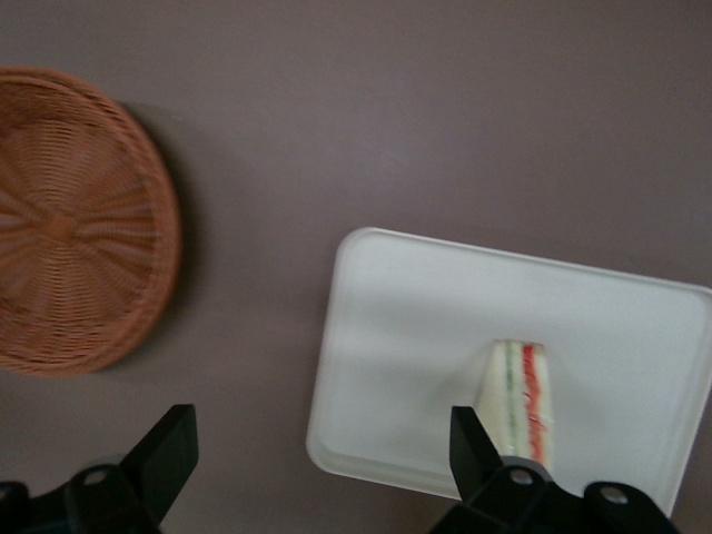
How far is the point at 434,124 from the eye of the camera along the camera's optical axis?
41.7 centimetres

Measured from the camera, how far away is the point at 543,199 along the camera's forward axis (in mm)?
417

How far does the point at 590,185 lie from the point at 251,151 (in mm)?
332

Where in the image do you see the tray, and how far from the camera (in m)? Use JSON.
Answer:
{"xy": [423, 335], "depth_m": 0.442}

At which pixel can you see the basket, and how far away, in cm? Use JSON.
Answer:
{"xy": [67, 221], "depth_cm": 44.6}

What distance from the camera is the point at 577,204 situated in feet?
1.359

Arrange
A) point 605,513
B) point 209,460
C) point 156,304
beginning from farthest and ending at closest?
point 209,460 → point 156,304 → point 605,513

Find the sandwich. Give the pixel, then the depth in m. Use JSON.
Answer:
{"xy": [522, 395], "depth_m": 0.403}

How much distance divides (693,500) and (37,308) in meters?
0.715

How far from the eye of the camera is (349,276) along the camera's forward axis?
439 millimetres

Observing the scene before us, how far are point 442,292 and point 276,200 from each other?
0.628ft

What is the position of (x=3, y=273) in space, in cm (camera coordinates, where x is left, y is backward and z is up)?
(38.0, -46.0, 0.0)

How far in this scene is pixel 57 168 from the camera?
1.442ft

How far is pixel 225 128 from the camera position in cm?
43.3

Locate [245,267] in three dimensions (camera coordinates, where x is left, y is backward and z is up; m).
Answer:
(0.118, -0.449, 0.006)

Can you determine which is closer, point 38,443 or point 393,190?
point 393,190

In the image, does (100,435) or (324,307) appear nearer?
(324,307)

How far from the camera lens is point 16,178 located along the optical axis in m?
0.446

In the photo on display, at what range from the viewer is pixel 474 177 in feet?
1.377

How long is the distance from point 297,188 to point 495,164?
196mm
